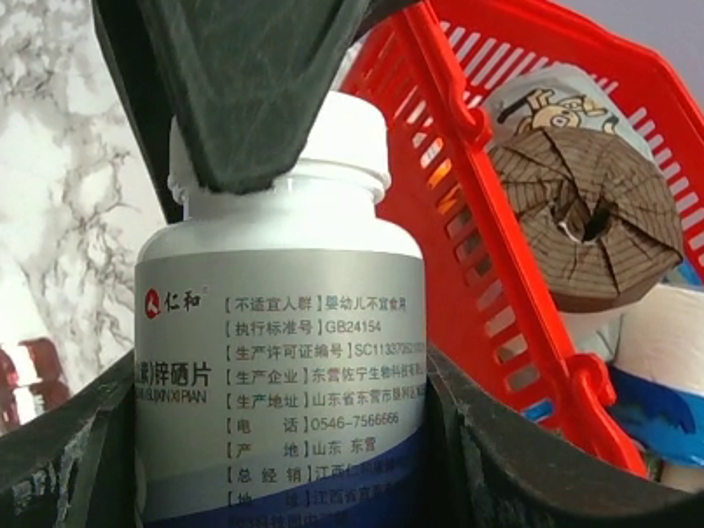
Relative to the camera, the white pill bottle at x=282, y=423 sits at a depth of 9.4 cm.
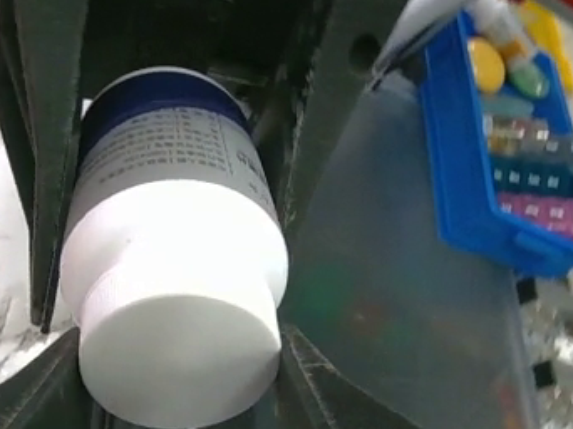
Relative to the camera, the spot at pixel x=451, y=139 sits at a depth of 83.6 cm.
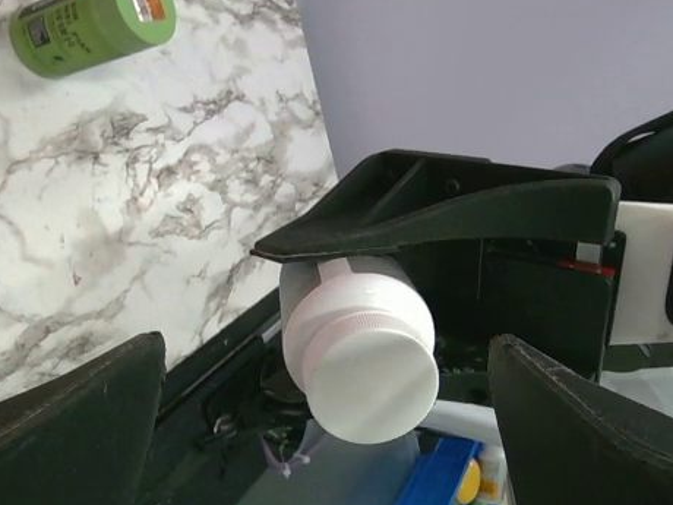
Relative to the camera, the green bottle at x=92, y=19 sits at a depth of 35.4 cm.
